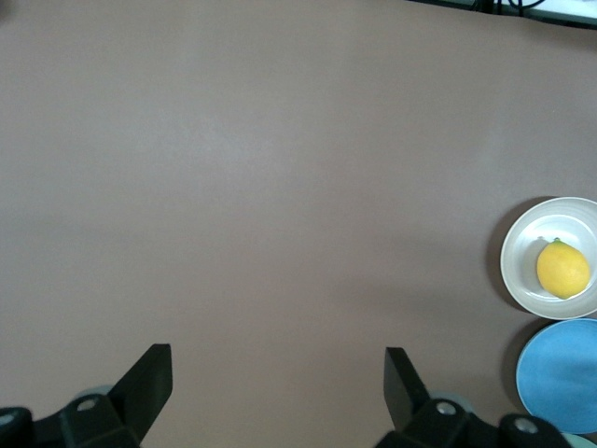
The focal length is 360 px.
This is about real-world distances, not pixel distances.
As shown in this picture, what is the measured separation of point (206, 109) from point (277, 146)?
0.13 meters

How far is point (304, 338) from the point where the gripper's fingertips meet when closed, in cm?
48.3

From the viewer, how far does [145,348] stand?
0.65 metres

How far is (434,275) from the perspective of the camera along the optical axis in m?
0.61

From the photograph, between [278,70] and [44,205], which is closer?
[278,70]

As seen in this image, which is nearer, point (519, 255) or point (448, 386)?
point (519, 255)

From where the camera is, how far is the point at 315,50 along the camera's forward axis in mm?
585

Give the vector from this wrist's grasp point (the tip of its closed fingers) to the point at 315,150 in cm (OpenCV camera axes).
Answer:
(3.4, -19.0, 43.5)

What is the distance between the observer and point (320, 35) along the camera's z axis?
0.58 m

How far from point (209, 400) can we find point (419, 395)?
0.63 meters

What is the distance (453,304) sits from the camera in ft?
2.00

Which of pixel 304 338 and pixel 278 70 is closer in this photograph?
pixel 278 70

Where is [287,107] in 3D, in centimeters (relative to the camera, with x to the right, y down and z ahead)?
(-2.2, -19.8, 59.5)

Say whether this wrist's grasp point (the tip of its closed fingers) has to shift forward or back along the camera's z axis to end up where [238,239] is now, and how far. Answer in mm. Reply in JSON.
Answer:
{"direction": "forward", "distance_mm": 456}

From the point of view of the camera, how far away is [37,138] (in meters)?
0.62

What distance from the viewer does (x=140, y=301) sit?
0.64 meters

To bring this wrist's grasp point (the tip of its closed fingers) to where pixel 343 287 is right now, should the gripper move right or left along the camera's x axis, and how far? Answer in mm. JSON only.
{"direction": "right", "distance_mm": 83}

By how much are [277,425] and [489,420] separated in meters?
0.37

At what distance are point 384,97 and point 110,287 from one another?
57.5 centimetres

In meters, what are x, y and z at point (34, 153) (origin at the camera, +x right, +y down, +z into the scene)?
(-0.464, -0.130, 0.624)

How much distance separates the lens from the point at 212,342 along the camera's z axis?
2.095 ft

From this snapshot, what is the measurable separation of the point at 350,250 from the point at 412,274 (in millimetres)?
113

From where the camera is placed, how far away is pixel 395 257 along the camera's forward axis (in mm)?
609

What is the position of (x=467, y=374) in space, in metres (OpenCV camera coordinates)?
(0.288, 0.254, 0.621)

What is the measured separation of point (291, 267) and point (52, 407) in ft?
1.71
